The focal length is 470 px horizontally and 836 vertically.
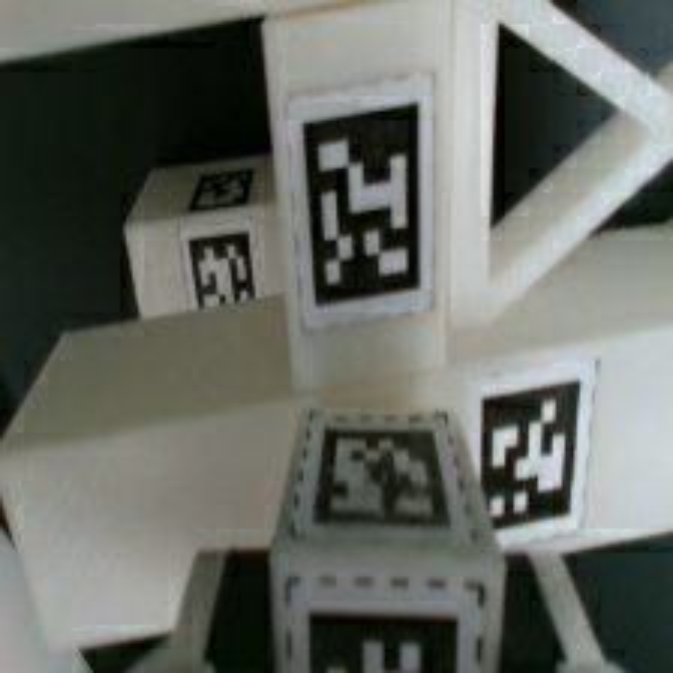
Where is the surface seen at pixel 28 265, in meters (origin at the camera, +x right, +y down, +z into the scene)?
(-0.125, -0.015, 0.190)

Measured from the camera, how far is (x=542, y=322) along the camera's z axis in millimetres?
103

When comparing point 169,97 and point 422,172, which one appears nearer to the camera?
point 422,172

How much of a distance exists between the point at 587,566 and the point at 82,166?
0.249 metres

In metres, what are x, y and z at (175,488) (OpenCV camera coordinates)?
(-0.036, 0.019, 0.102)

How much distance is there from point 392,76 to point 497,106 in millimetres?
111

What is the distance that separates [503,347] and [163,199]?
0.118 metres

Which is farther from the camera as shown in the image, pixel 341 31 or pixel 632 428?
pixel 632 428

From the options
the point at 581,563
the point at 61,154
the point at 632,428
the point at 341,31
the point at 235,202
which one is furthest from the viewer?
the point at 581,563

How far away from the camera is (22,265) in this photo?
0.190 metres

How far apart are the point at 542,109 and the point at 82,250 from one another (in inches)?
7.18

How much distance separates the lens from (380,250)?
0.092 meters

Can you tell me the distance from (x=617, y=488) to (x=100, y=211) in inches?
7.14

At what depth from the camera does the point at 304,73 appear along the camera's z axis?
0.084 m

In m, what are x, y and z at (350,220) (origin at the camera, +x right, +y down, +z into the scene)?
(0.002, -0.012, 0.091)

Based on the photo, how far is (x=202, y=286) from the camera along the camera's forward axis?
0.529 feet

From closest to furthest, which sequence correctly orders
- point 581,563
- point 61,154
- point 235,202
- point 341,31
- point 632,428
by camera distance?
1. point 341,31
2. point 632,428
3. point 235,202
4. point 61,154
5. point 581,563

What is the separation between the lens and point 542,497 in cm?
10.9

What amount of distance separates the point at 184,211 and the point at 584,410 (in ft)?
0.401

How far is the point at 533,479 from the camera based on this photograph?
0.108m

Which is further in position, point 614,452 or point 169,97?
point 169,97

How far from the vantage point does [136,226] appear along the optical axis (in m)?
0.156

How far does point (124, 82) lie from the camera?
0.175 metres
